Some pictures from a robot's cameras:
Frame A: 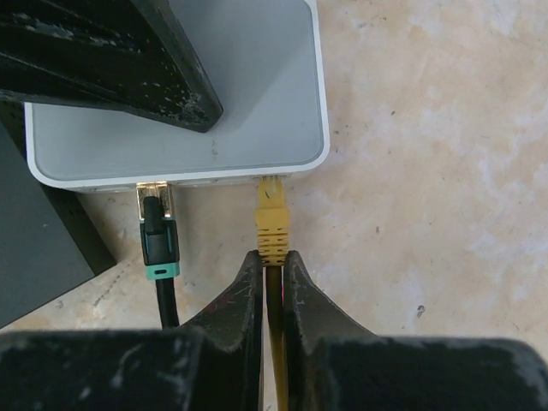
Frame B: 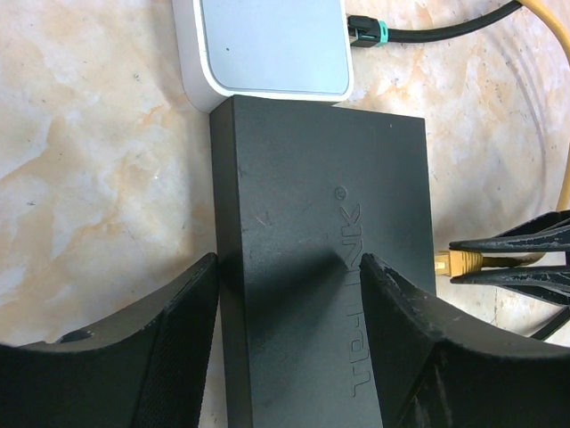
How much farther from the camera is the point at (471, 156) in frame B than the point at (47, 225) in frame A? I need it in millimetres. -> 117 millimetres
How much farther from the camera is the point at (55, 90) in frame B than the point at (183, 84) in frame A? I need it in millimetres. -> 22 millimetres
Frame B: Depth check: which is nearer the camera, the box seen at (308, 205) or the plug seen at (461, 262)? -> The box
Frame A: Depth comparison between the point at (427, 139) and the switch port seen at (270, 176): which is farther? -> The point at (427, 139)
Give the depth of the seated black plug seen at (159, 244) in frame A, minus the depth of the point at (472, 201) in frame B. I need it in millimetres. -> -111 millimetres
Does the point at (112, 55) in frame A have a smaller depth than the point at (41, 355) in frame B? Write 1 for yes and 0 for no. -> 0
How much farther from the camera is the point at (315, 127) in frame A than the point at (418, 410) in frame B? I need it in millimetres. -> 50 millimetres
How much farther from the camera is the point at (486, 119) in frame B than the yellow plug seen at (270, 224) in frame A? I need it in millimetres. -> 123 millimetres
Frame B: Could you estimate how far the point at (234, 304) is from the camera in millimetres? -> 139 millimetres
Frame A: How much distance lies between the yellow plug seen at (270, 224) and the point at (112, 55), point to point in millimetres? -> 71 millimetres
